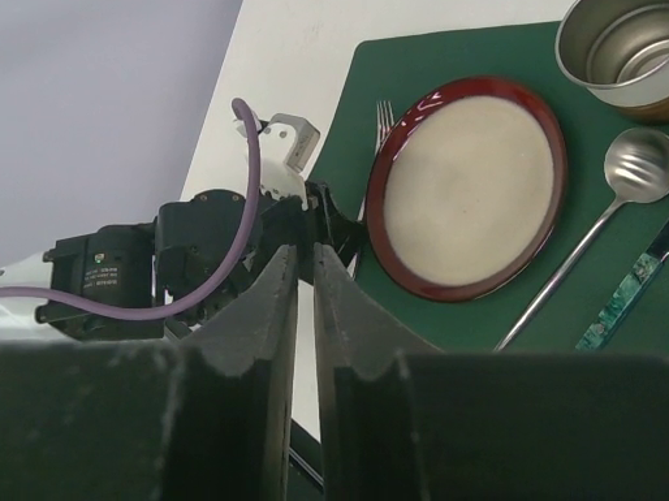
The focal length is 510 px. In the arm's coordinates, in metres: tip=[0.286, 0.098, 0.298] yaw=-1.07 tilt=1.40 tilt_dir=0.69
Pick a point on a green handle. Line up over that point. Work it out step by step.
Green handle: pixel (601, 331)
Spot straight below the gripper: (643, 345)
Gap right in the picture ≈ -0.021 m
Gap up in the picture ≈ 0.012 m
Picture right, in the arm's axes = (cos(yaw), sin(yaw)) = (cos(-1.07), sin(-1.07)) = (0.480, -0.877)
Picture up, in the arm's axes = (-sin(yaw), cos(yaw)) = (0.877, 0.480)
Move = gap right × picture right + gap up × picture up = -0.021 × (0.480, -0.877) + 0.012 × (0.877, 0.480) = (0.000, 0.024) m
Goal = tip + move = (0.286, 0.098) + (0.000, 0.024) = (0.286, 0.122) m
Length of the move = √(0.000² + 0.024²) = 0.024 m
Lined up already (within 0.02 m)? 0.024 ≥ 0.02, so no
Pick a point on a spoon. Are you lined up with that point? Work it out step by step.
Spoon: pixel (642, 163)
Spot straight below the gripper: (643, 345)
Gap right in the picture ≈ 0.034 m
Gap up in the picture ≈ 0.109 m
Picture right, in the arm's axes = (cos(yaw), sin(yaw)) = (cos(-1.07), sin(-1.07)) = (0.480, -0.877)
Picture up, in the arm's axes = (-sin(yaw), cos(yaw)) = (0.877, 0.480)
Move = gap right × picture right + gap up × picture up = 0.034 × (0.480, -0.877) + 0.109 × (0.877, 0.480) = (0.112, 0.023) m
Goal = tip + move = (0.286, 0.098) + (0.112, 0.023) = (0.398, 0.121) m
Length of the move = √(0.112² + 0.023²) = 0.114 m
Lined up (within 0.02 m)? 0.114 ≥ 0.02, so no
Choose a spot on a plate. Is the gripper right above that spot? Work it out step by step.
Plate: pixel (466, 188)
Spot straight below the gripper: (643, 345)
Gap right in the picture ≈ -0.102 m
Gap up in the picture ≈ 0.143 m
Picture right, in the arm's axes = (cos(yaw), sin(yaw)) = (cos(-1.07), sin(-1.07)) = (0.480, -0.877)
Picture up, in the arm's axes = (-sin(yaw), cos(yaw)) = (0.877, 0.480)
Move = gap right × picture right + gap up × picture up = -0.102 × (0.480, -0.877) + 0.143 × (0.877, 0.480) = (0.076, 0.158) m
Goal = tip + move = (0.286, 0.098) + (0.076, 0.158) = (0.362, 0.256) m
Length of the move = √(0.076² + 0.158²) = 0.175 m
Lined up (within 0.02 m)? 0.175 ≥ 0.02, so no
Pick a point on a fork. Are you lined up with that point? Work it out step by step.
Fork: pixel (384, 113)
Spot straight below the gripper: (643, 345)
Gap right in the picture ≈ -0.191 m
Gap up in the picture ≈ 0.268 m
Picture right, in the arm's axes = (cos(yaw), sin(yaw)) = (cos(-1.07), sin(-1.07)) = (0.480, -0.877)
Picture up, in the arm's axes = (-sin(yaw), cos(yaw)) = (0.877, 0.480)
Move = gap right × picture right + gap up × picture up = -0.191 × (0.480, -0.877) + 0.268 × (0.877, 0.480) = (0.143, 0.296) m
Goal = tip + move = (0.286, 0.098) + (0.143, 0.296) = (0.429, 0.394) m
Length of the move = √(0.143² + 0.296²) = 0.329 m
Lined up (within 0.02 m)? 0.329 ≥ 0.02, so no
